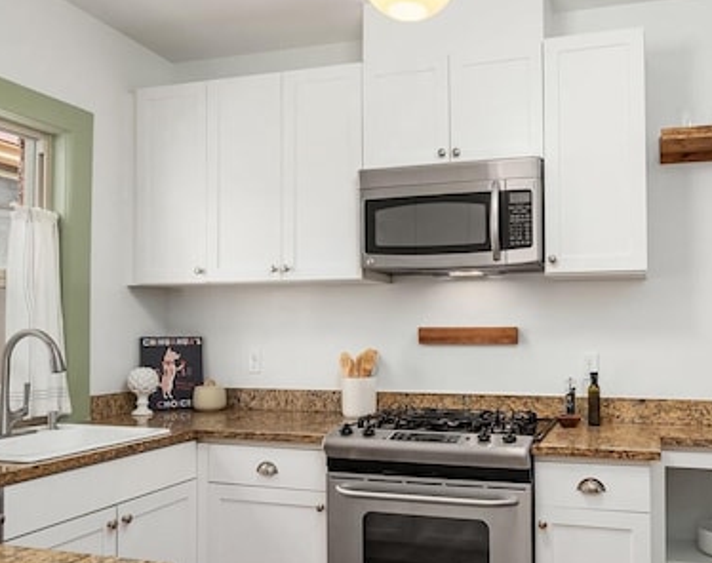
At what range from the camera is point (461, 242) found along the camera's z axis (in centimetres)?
261

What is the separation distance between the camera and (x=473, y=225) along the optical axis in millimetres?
2598

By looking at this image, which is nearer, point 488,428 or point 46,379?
point 488,428

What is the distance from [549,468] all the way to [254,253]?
5.24 ft

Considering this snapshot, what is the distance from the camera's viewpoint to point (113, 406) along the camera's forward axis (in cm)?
320

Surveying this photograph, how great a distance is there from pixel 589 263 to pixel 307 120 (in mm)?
1331

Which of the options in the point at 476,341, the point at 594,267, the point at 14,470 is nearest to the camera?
the point at 14,470

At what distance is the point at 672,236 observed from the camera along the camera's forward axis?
2694 mm

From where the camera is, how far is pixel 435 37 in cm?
284

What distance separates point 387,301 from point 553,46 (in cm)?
126

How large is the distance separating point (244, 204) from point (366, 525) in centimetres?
151

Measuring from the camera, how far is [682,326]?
2.65 metres

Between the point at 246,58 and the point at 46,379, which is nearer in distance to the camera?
the point at 46,379

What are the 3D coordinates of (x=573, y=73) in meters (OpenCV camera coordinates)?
(0.82, -0.77, 2.57)

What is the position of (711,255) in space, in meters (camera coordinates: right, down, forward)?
(1.43, -0.11, 2.63)

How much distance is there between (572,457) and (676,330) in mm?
881

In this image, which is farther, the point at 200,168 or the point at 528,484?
the point at 200,168

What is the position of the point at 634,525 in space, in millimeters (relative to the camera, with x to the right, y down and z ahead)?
(891, 781, 2035)

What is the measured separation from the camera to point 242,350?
11.2 feet

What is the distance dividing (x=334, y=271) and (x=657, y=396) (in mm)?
1443

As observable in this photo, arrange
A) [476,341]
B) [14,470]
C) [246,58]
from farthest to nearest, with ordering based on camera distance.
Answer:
[246,58] > [476,341] > [14,470]

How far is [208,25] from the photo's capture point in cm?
328

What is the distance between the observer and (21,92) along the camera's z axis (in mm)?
2888
